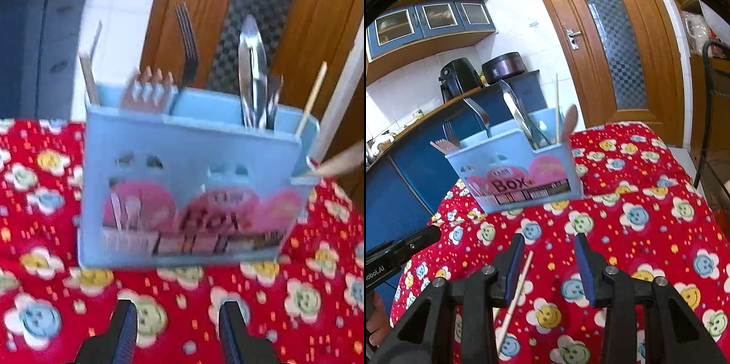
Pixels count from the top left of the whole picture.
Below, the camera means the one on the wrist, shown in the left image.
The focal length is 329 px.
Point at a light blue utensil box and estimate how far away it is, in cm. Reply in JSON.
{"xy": [188, 191], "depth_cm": 22.0}
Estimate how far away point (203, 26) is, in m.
1.17
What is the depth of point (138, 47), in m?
1.26
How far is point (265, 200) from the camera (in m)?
0.25
